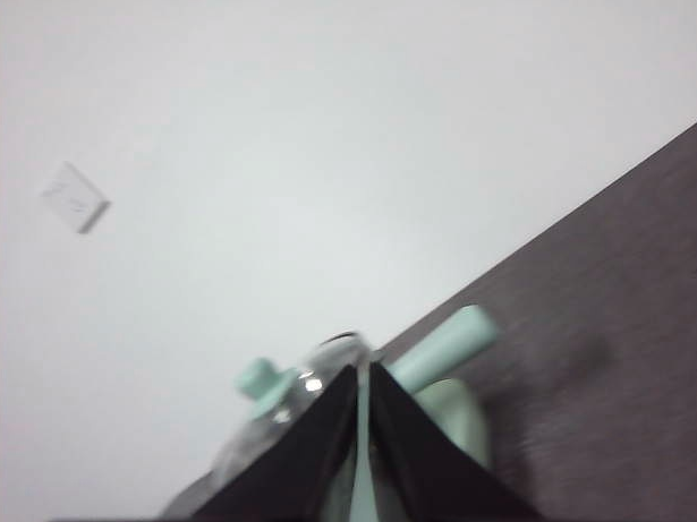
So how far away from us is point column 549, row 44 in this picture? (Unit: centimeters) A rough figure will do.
The depth is 64cm.
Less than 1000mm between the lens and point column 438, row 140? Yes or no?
yes
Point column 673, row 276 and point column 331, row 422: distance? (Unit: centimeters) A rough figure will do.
Roughly 45cm.
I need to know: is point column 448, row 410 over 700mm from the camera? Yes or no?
no
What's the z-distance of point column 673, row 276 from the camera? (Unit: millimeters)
That's 437mm.
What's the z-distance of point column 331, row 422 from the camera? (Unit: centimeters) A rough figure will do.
The camera is 9cm from point column 331, row 422.
